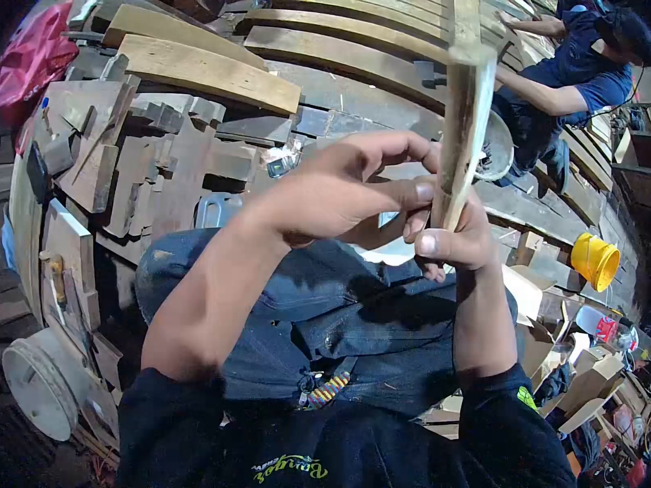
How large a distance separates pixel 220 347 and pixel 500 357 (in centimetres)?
31.9

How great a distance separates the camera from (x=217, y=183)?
73.3 cm

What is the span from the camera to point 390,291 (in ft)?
1.31

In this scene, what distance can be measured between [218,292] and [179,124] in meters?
0.48

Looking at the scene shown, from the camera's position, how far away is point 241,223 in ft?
0.57

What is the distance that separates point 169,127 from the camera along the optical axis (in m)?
0.42

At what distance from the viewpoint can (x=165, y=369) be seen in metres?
0.18

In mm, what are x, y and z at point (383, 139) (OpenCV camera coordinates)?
(42, -78, 170)

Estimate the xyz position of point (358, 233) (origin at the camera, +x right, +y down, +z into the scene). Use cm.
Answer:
(2.8, -0.9, 21.8)

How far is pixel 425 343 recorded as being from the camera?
0.35 metres

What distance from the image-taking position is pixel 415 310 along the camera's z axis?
0.37 metres

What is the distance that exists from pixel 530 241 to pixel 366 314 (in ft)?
3.35

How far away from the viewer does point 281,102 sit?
29.38 inches

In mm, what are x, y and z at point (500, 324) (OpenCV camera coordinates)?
(200, 92, 225)

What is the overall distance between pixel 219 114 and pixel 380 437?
0.90m

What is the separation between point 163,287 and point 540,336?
83.4cm

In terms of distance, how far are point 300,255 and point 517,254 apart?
1.10 m

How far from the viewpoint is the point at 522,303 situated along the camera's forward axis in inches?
20.67
